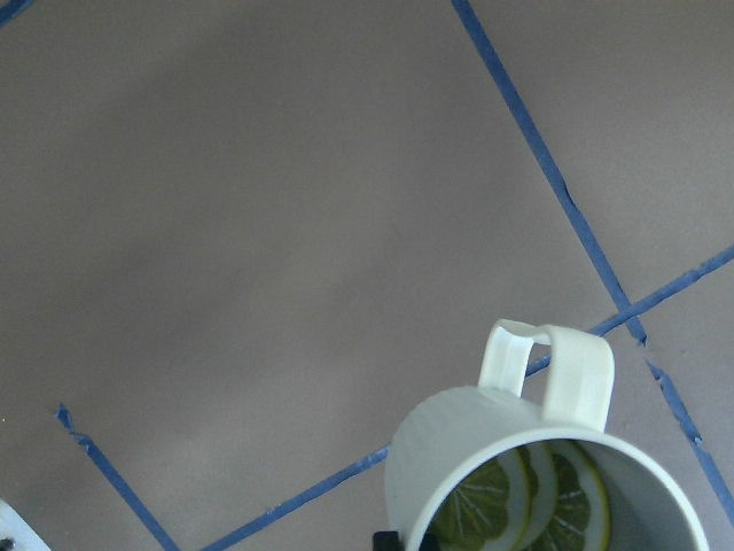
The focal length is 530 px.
Could you estimate how far pixel <291, 184> is from the camera? Reply in plain English. That's 37.2cm.
Report the point-to-point distance between pixel <55, 109> and pixel <584, 321>. Reply in plain English. I get 40.0cm.
What's the camera depth reading for pixel <55, 109>? Reply in plain English. Roughly 35.8cm.
what is distance of pixel <606, 153> to the camera
Reply in plain English. The camera is 37.3cm from pixel <606, 153>.
